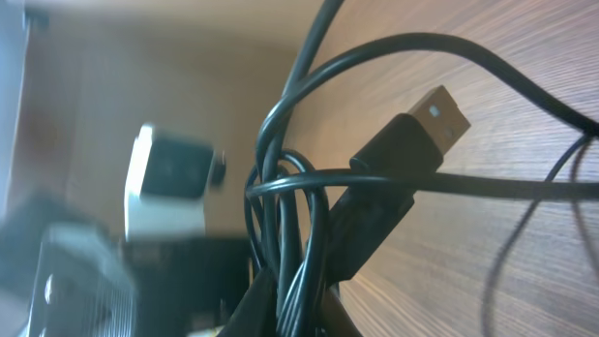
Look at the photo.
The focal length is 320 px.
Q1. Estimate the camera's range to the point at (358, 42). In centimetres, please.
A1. ~53.9 cm.

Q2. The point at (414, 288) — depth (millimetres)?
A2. ~317 mm.

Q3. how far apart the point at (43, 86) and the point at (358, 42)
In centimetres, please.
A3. ~86.9 cm.

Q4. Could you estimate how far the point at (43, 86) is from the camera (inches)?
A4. ~33.4 in.

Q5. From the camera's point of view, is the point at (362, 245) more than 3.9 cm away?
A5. Yes.

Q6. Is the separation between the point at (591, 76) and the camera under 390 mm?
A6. Yes.

